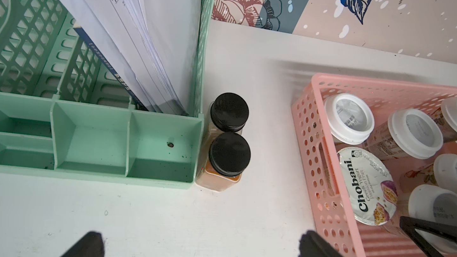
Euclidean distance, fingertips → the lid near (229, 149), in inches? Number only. 5.2
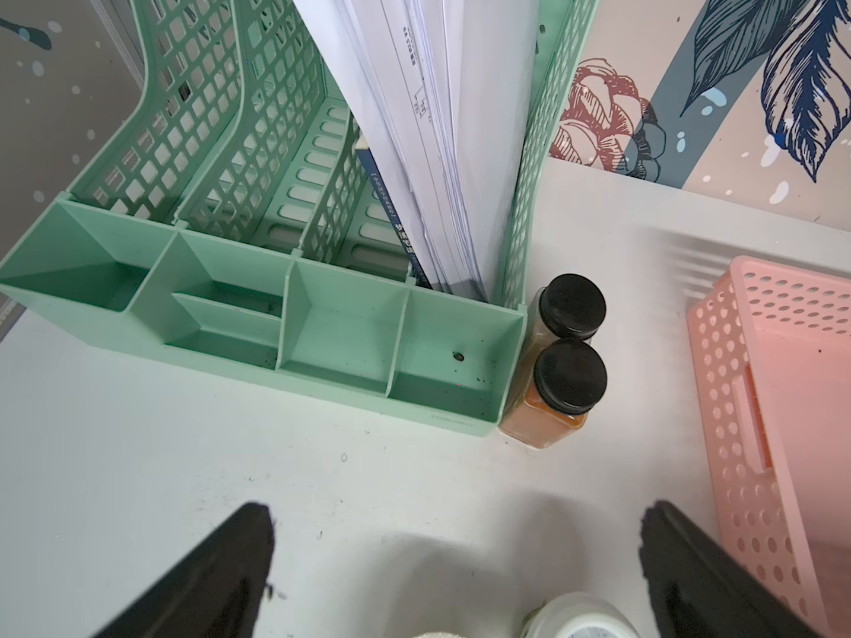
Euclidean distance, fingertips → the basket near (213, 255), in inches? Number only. 10.7
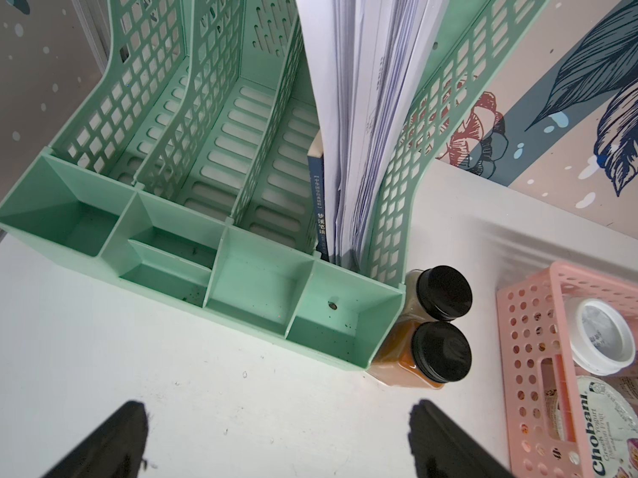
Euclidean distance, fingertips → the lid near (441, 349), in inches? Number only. 7.0
